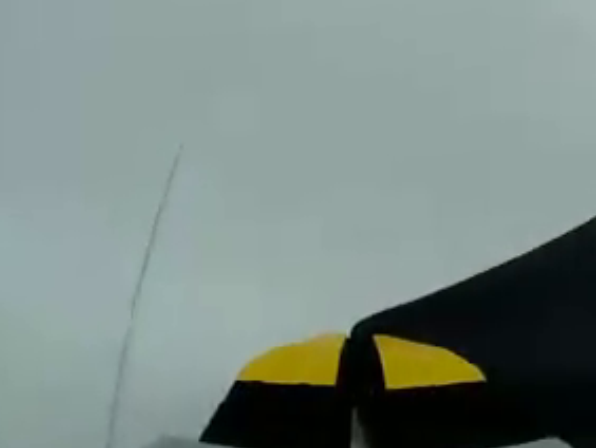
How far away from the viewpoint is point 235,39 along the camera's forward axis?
221mm

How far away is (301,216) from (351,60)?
0.331ft

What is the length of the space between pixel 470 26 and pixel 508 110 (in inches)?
3.22

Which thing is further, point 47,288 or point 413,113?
point 413,113

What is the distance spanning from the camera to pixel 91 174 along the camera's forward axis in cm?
16.7

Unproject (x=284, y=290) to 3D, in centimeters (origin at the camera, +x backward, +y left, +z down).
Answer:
(-14.6, 0.5, 2.2)

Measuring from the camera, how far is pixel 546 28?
0.846 ft

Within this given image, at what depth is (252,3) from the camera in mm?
243

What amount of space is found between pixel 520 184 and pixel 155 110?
0.541ft

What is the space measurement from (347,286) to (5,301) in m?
0.123

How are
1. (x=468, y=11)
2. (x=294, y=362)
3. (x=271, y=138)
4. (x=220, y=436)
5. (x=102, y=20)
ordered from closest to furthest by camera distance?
(x=220, y=436), (x=294, y=362), (x=271, y=138), (x=102, y=20), (x=468, y=11)

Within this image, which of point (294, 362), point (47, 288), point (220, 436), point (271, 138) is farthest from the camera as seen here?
point (271, 138)

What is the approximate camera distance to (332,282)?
149 millimetres

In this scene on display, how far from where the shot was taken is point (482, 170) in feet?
0.587

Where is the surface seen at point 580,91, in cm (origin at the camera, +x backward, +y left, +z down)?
(-21.7, -16.7, -7.4)

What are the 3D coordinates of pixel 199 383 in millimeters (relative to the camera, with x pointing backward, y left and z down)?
(-127, 30, 49)

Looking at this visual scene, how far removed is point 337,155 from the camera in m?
0.180

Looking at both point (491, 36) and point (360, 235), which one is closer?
point (360, 235)

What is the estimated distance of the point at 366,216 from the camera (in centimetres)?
16.3

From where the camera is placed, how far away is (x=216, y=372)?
0.425 feet

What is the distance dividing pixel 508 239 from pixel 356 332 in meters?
0.072

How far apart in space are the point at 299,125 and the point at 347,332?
0.093 m

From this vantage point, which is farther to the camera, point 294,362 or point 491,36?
point 491,36
